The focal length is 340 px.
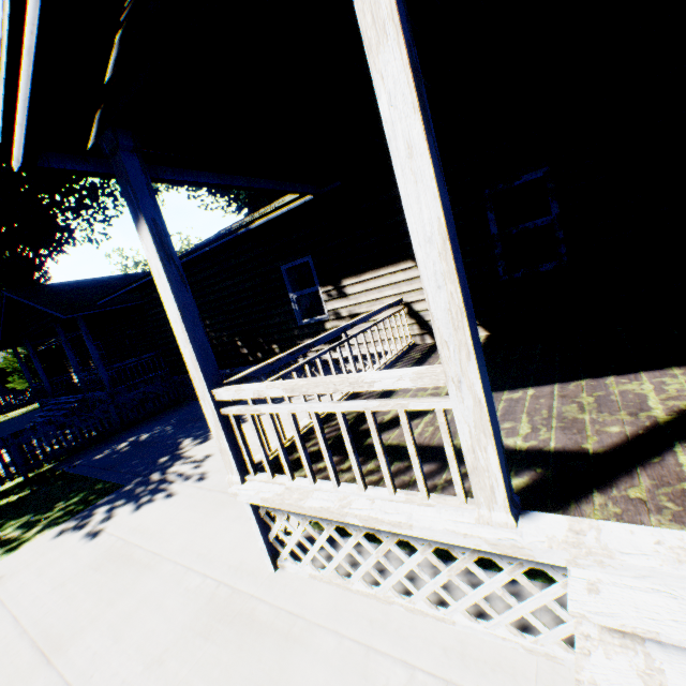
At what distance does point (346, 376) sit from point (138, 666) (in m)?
3.25

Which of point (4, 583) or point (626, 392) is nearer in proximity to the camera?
point (626, 392)

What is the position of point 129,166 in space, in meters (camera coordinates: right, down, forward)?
(-1.85, -1.53, 2.97)

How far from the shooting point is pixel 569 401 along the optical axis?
11.1 feet

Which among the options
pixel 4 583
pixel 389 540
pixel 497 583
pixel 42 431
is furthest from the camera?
pixel 42 431

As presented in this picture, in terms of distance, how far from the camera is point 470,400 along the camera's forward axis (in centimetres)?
194

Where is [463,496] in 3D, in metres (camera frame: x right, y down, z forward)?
(0.78, 1.00, 2.23)

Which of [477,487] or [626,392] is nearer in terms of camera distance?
[477,487]

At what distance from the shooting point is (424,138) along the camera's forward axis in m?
1.67

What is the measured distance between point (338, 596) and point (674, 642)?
98.2 inches

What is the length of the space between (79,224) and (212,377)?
25759 millimetres

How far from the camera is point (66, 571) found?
4707mm

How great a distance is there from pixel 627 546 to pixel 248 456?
2.91 meters

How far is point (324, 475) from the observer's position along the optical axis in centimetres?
334

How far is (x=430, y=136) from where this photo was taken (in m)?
1.74

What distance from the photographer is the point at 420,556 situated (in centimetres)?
259

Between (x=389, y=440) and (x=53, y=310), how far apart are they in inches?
614

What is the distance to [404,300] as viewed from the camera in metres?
7.33

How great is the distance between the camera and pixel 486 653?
7.82ft

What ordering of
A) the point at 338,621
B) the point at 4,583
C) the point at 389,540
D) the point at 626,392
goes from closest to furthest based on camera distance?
the point at 389,540 < the point at 338,621 < the point at 626,392 < the point at 4,583

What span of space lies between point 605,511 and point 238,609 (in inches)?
129

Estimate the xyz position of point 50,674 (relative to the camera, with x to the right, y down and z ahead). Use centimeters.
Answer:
(-273, 310, 320)

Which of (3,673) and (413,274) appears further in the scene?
(413,274)
